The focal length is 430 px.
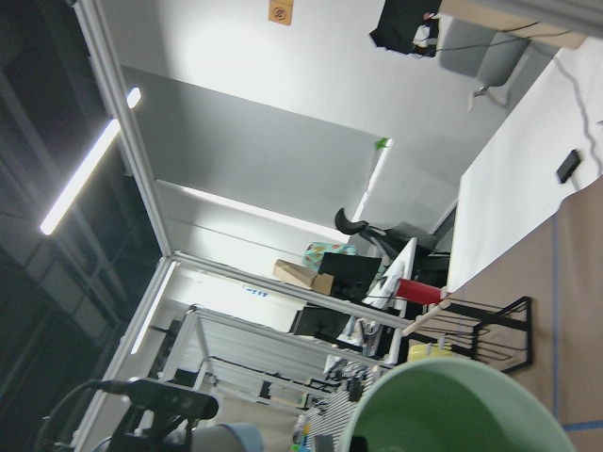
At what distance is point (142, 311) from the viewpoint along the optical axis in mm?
1469

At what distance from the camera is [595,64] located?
1066mm

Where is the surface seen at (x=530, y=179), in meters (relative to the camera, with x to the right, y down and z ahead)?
(0.649, -0.128, 1.230)

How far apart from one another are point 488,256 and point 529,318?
0.54 metres

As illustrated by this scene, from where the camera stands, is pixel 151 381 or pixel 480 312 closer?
pixel 151 381

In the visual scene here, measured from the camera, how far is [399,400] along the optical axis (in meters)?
0.21

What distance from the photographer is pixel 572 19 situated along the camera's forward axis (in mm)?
509

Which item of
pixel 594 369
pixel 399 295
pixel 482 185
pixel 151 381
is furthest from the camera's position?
pixel 482 185

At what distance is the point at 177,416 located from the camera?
39.5 centimetres

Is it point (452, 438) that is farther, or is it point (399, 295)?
point (399, 295)

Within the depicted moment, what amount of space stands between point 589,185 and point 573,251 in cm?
12.2

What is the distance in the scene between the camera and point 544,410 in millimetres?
172

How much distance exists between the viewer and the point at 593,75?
41.92 inches

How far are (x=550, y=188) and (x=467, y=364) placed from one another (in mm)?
1099

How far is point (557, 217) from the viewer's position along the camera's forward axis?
84.6cm

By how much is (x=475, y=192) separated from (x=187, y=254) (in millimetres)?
1088

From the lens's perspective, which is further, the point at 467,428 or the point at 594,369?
the point at 594,369

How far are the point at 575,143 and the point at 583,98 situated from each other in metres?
0.12

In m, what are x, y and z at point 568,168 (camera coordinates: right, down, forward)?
(0.637, -0.135, 1.035)

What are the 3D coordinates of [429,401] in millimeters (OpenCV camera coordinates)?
(61, 85, 207)

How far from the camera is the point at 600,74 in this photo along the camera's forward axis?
103.3 cm

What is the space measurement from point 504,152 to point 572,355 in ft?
3.13

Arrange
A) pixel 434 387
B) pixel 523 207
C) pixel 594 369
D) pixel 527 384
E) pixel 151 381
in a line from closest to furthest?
pixel 434 387
pixel 151 381
pixel 594 369
pixel 527 384
pixel 523 207
